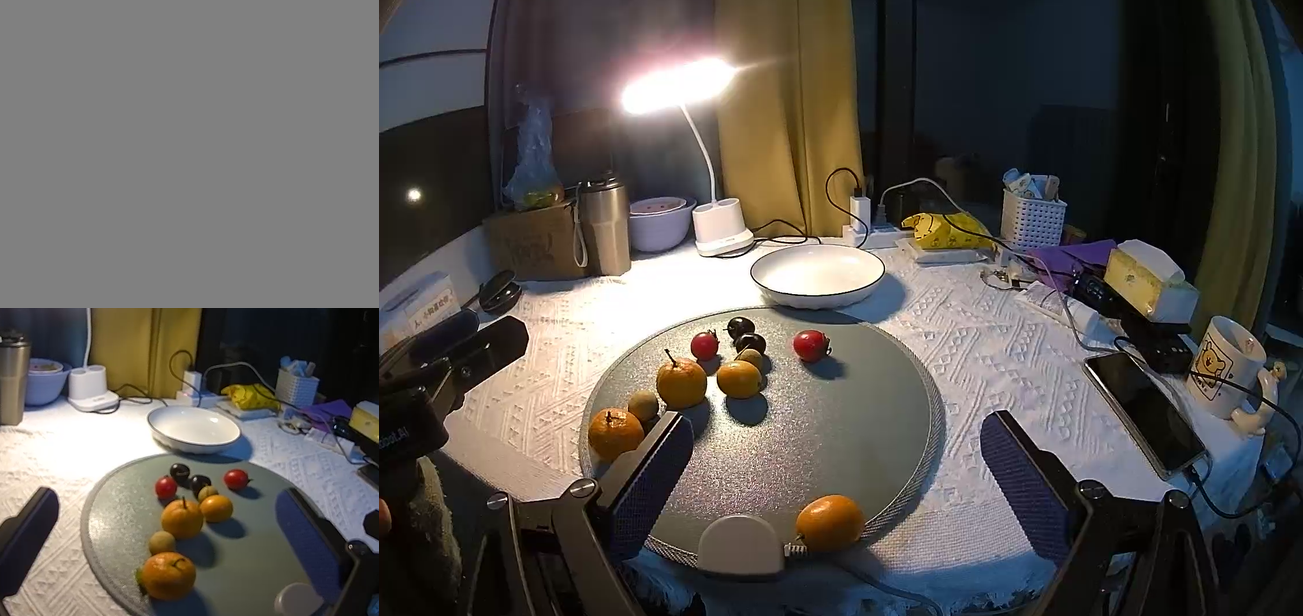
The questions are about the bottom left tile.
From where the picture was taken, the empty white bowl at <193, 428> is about 52.0 centimeters away.
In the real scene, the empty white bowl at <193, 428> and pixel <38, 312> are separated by 45.2 centimeters, point to point.
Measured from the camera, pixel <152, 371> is 62.7 centimeters away.
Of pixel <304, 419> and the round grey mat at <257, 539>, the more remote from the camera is pixel <304, 419>.
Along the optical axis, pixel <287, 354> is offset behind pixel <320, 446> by 31.4 centimeters.
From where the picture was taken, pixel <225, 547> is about 27.3 centimeters away.
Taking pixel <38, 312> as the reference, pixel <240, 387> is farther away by 17.5 centimeters.
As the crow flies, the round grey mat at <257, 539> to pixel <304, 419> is 44.3 centimeters.
